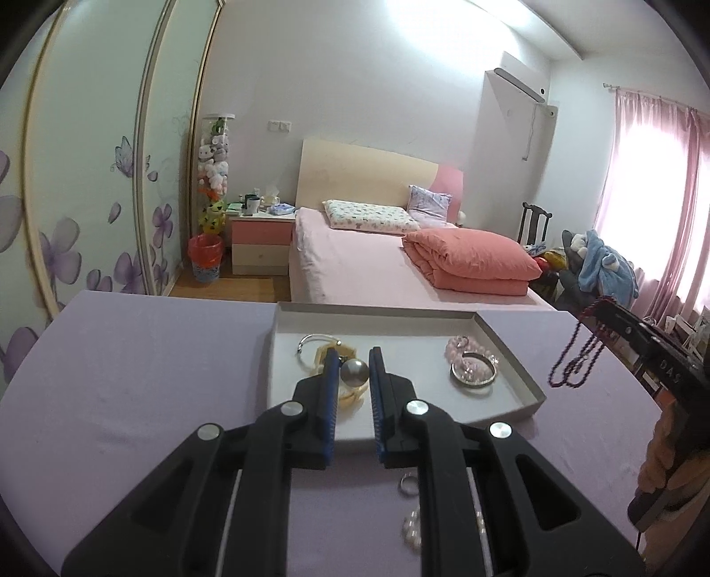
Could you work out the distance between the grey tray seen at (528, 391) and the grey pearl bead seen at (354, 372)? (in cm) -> 31.2 cm
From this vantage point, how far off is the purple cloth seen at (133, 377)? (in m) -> 0.225 m
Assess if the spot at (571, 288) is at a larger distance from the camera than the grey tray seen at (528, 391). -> yes
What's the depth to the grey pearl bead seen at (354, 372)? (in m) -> 0.117 m
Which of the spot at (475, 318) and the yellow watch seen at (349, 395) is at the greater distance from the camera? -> the spot at (475, 318)
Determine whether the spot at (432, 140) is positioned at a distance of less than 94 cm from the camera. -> no
